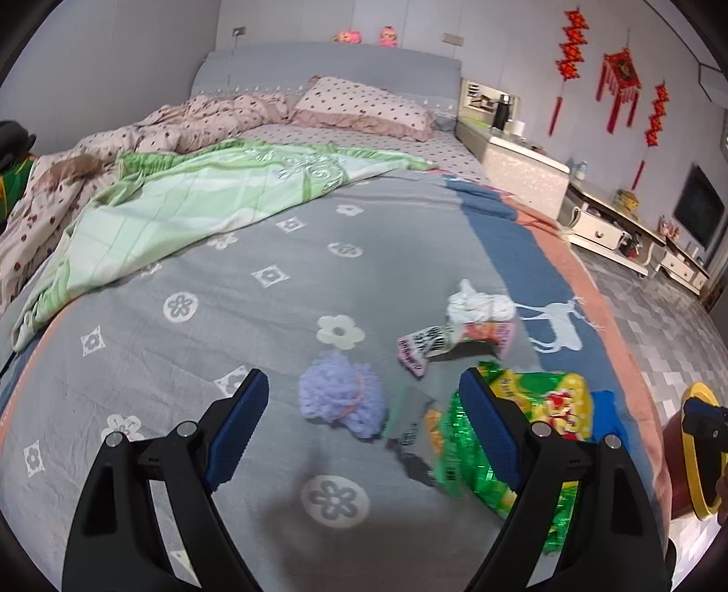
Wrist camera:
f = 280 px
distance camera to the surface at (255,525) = 13.3 cm.
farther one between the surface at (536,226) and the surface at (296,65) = The surface at (296,65).
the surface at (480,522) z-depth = 14.5 cm.
